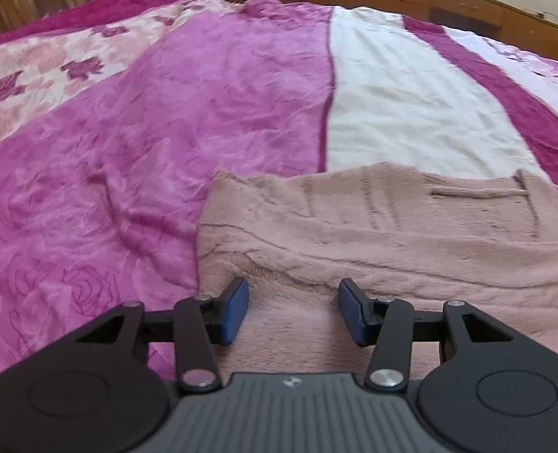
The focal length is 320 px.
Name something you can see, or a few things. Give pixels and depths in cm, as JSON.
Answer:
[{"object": "dusty-pink fleece garment", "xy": [439, 239], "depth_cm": 19.4}]

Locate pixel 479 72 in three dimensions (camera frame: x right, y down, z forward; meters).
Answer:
(0.450, -0.342, 0.556)

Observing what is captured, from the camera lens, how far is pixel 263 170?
0.277 metres

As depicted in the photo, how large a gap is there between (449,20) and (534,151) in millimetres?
2082

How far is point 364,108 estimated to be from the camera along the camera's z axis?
36.3 centimetres

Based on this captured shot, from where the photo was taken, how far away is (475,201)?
24.8 centimetres

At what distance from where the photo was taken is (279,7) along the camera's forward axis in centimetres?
98.4

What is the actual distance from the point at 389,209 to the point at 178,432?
0.222m

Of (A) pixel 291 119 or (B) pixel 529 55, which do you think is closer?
(A) pixel 291 119

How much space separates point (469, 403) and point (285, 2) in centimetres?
231.7

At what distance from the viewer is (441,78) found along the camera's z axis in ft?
1.584

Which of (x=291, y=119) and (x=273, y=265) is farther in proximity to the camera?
(x=291, y=119)

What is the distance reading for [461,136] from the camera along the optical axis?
32.8cm

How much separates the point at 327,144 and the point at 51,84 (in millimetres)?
456

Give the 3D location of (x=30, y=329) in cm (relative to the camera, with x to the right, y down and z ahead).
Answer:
(-15.1, 6.5, 14.4)

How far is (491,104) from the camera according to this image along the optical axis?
0.408m

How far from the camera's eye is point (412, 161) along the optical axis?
0.291m

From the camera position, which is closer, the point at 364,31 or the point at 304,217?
the point at 304,217
